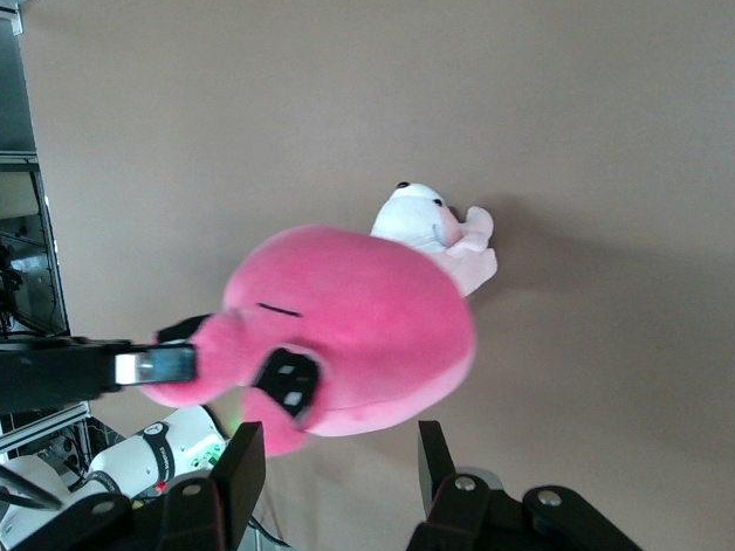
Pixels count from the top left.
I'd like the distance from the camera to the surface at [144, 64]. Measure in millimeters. 938 millimetres
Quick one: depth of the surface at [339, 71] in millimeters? 668 millimetres
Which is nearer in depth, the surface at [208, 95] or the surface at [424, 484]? the surface at [424, 484]
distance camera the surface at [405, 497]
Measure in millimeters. 765 millimetres
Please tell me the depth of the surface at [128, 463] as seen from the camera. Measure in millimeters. 887 millimetres
